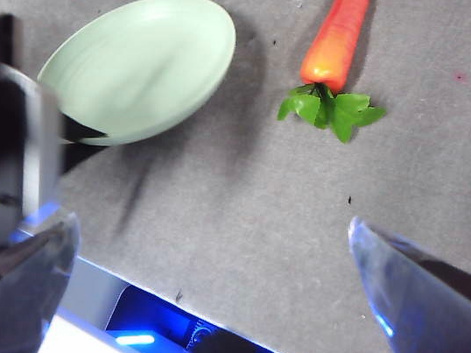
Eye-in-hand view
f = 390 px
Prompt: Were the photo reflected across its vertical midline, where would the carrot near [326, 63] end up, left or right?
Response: left

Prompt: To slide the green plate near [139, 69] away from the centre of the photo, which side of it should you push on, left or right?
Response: right

